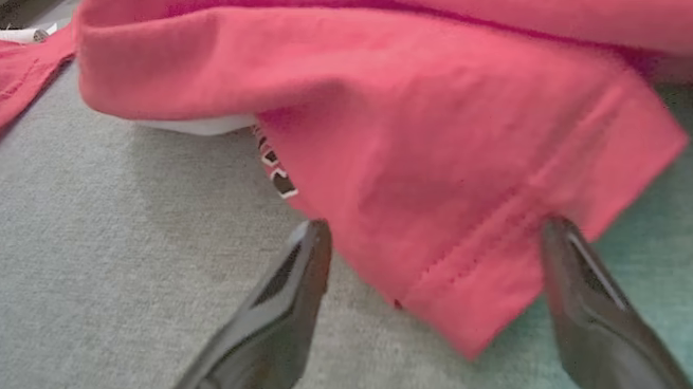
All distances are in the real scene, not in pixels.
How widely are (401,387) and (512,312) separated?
0.032 meters

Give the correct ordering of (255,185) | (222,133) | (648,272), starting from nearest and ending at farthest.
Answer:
(648,272)
(255,185)
(222,133)

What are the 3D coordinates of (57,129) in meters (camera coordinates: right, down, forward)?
(-0.136, -0.031, 0.271)

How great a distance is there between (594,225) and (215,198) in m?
0.127

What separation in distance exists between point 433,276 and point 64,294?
0.133 meters

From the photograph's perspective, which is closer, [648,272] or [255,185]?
[648,272]

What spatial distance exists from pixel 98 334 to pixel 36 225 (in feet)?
0.246

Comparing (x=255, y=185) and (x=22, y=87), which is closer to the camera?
(x=255, y=185)

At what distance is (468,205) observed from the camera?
11.2 cm

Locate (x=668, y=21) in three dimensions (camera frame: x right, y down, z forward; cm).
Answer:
(6.6, -3.6, 9.8)

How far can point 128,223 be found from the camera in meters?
0.197

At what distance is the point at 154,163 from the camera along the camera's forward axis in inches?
8.50

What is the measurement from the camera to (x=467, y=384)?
0.111m

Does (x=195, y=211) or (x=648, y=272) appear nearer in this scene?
(x=648, y=272)

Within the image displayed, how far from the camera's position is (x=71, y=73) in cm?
31.8

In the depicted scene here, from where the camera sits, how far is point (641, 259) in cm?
11.1

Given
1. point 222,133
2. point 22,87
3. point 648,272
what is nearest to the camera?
point 648,272

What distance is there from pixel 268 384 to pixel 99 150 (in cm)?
18.8

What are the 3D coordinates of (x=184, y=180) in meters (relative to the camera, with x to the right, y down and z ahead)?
(-0.058, -0.005, 0.201)

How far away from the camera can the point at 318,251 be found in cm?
10.8

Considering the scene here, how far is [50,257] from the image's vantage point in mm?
201

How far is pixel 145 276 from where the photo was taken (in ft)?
0.576

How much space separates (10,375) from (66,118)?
0.469 ft
